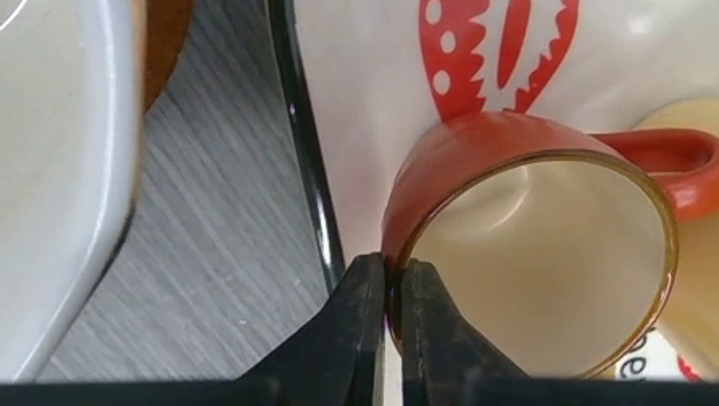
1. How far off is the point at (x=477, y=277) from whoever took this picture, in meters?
approx. 0.169 meters
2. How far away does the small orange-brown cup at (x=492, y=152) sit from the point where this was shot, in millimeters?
approx. 138 millimeters
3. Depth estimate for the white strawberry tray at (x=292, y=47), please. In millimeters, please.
approx. 155 millimeters
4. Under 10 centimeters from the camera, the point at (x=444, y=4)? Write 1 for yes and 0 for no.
0
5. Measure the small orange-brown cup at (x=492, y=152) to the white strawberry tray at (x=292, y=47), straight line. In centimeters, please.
approx. 5.1 centimeters
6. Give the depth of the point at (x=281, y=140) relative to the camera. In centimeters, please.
approx. 18.3 centimeters
